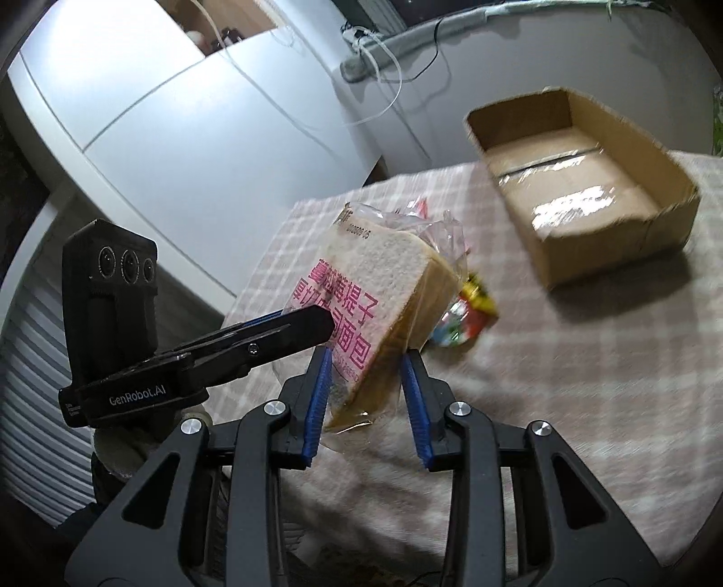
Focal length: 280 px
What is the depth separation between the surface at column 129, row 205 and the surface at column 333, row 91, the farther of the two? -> The surface at column 333, row 91 sits 0.327 m further back.
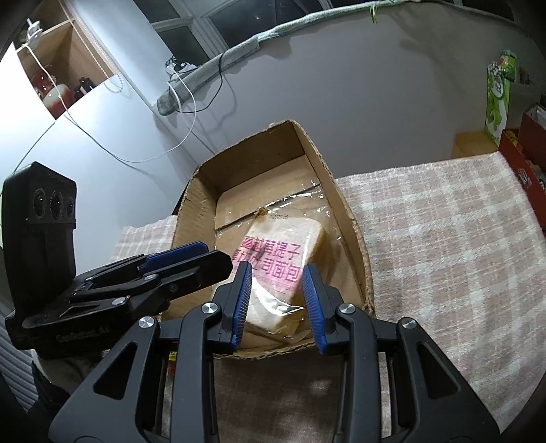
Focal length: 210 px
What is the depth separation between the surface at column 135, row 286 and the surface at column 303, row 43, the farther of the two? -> The surface at column 303, row 43 sits 0.296 m further back.
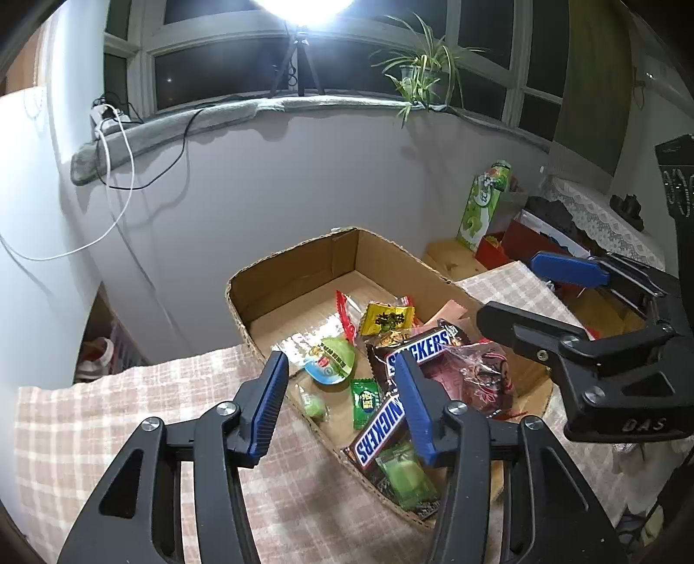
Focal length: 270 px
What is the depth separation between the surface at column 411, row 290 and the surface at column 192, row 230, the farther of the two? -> The surface at column 192, row 230 sits 0.237 m further back.
